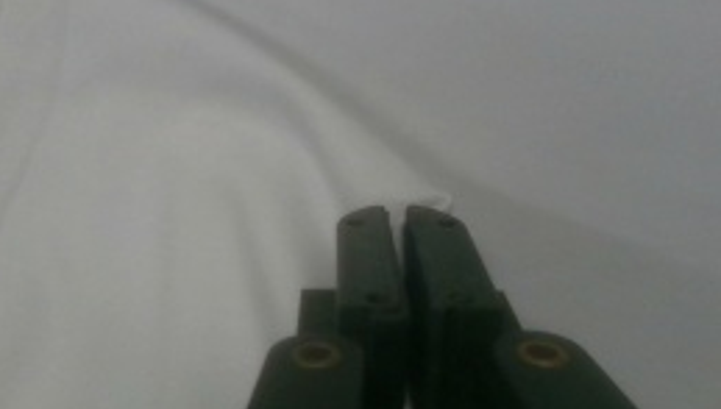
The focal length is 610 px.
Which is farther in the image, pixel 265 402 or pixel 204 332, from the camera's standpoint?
pixel 204 332

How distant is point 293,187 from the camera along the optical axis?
0.451 ft

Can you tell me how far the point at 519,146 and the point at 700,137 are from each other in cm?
3.6

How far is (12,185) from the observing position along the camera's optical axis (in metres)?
0.154

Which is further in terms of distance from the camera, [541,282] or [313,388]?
[541,282]

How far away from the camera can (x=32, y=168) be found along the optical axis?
6.08 inches

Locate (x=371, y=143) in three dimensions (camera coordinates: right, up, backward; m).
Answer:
(0.002, 0.014, -0.139)

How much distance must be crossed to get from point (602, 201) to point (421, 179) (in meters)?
0.037

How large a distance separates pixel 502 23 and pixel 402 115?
3.3 cm

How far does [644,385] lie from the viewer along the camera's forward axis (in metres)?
0.110

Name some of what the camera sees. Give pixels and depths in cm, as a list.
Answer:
- white cloth [32, 226]: 14.7 cm

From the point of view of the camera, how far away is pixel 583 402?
0.203ft

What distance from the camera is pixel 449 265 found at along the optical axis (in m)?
0.084

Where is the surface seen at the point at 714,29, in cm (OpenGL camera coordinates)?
(7.7, 3.8, -13.4)

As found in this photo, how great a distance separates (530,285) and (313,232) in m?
0.046

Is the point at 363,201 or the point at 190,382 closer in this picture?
the point at 190,382

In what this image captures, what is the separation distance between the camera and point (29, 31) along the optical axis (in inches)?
6.81

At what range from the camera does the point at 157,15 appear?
0.545 feet
